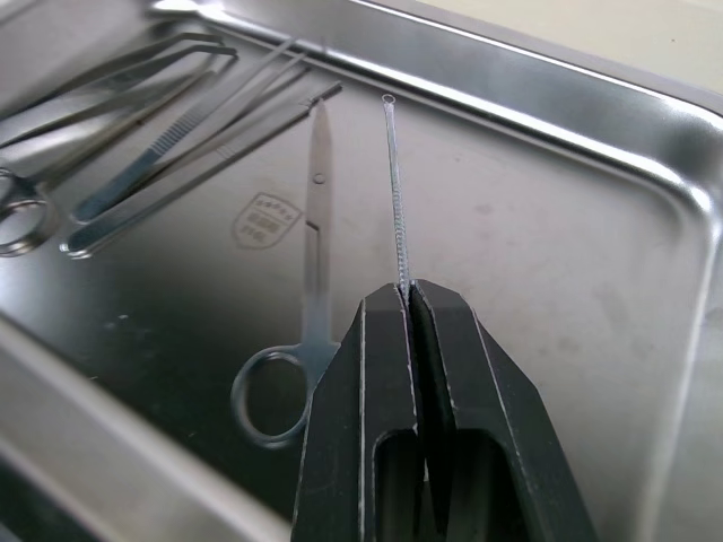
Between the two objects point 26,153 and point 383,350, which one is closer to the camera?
point 383,350

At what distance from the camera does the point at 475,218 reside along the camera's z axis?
0.463 ft

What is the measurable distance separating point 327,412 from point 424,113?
5.45 inches

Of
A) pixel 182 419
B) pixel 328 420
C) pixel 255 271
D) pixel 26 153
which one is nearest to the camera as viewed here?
pixel 328 420

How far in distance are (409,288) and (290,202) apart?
7.0cm

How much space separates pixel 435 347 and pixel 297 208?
0.296ft

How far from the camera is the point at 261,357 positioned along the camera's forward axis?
11.4 cm

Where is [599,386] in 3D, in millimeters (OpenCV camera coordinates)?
(60, 30, 110)

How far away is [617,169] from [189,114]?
16.2cm

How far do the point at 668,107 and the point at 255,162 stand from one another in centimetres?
13.7

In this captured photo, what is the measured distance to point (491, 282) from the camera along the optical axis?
0.128m

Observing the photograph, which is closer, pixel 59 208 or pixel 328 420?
pixel 328 420

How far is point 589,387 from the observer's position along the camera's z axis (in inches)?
4.34

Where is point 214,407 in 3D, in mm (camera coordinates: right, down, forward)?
(-36, 34, 107)

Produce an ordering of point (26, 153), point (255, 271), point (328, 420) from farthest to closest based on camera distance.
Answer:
point (26, 153)
point (255, 271)
point (328, 420)

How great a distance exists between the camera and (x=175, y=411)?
0.353 ft

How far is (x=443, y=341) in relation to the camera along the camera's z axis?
69 mm

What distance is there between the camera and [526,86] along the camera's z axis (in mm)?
156

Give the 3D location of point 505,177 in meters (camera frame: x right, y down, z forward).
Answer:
(0.049, -0.030, 0.151)

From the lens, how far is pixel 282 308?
4.85 inches

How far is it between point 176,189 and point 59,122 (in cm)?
6.8

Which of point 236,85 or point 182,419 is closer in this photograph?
point 182,419

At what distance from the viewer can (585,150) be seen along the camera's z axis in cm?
15.6
